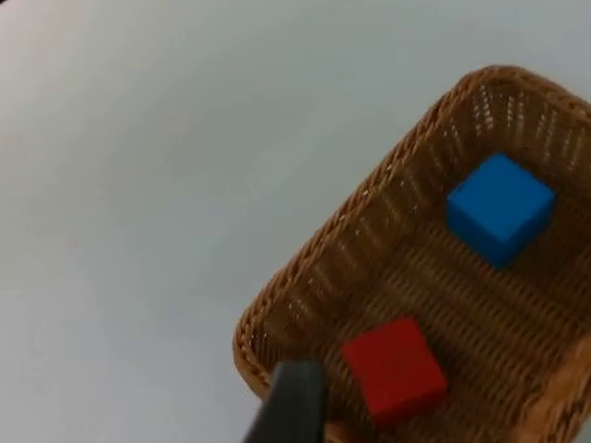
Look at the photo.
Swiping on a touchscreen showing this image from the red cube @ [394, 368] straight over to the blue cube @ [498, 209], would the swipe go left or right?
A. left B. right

B. right

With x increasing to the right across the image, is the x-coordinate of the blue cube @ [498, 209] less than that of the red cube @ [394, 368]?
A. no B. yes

A. no

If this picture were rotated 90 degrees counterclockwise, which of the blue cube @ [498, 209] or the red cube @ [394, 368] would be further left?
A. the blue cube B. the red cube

A. the blue cube

